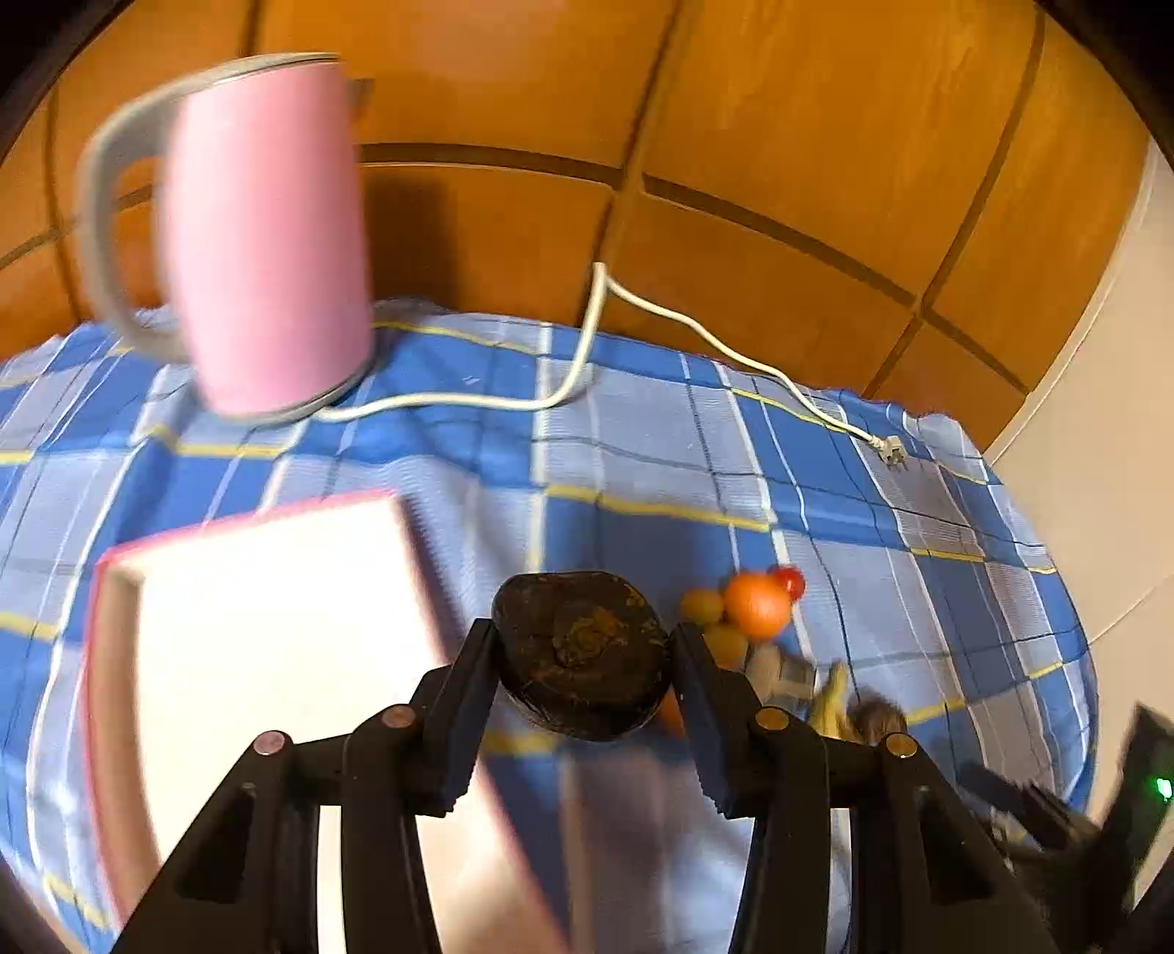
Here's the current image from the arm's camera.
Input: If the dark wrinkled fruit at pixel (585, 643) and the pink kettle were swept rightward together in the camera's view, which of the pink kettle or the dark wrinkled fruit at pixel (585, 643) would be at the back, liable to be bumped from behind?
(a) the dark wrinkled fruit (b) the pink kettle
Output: (b) the pink kettle
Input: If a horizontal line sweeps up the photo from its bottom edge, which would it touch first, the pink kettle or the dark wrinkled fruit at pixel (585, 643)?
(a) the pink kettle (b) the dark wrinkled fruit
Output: (b) the dark wrinkled fruit
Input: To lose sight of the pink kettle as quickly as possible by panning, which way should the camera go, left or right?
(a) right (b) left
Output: (a) right
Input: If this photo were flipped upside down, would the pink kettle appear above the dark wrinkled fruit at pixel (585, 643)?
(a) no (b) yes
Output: (a) no
